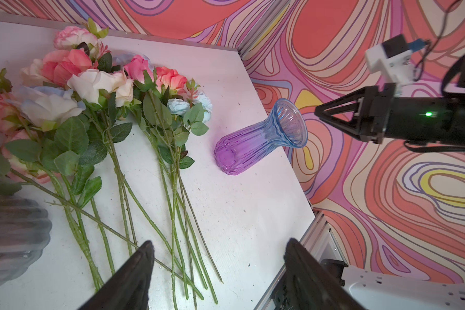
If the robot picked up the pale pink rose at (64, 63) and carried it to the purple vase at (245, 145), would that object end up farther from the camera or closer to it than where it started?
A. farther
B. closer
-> A
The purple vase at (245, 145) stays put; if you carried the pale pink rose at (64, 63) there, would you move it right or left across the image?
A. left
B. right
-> B
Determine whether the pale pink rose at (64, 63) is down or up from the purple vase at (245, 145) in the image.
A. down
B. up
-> B
